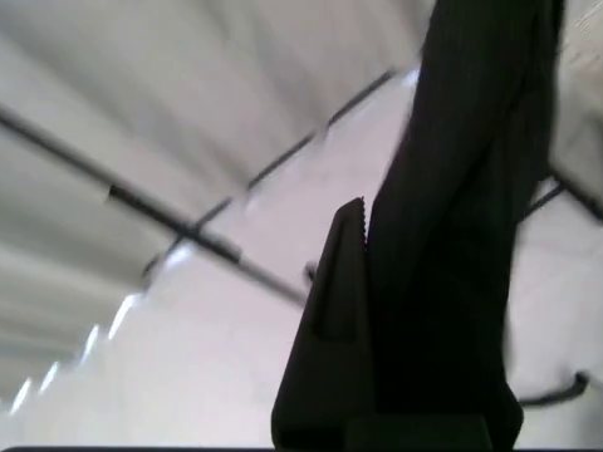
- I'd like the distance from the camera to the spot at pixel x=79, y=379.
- 1.61m
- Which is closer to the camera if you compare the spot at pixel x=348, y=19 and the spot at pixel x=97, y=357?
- the spot at pixel x=348, y=19
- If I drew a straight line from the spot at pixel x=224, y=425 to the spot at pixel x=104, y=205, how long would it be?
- 0.83m
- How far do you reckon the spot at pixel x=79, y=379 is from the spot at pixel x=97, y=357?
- 0.10m
